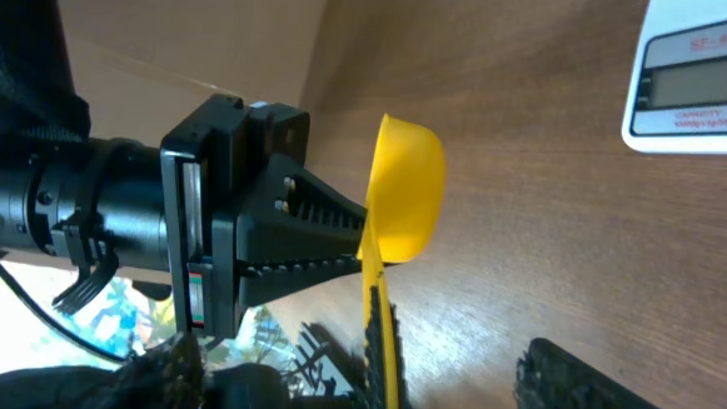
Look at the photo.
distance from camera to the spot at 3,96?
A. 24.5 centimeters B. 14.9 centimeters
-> B. 14.9 centimeters
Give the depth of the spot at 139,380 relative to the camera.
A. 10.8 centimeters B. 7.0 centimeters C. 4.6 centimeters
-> B. 7.0 centimeters
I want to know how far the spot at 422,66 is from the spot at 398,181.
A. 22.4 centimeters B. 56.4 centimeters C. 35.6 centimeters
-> C. 35.6 centimeters
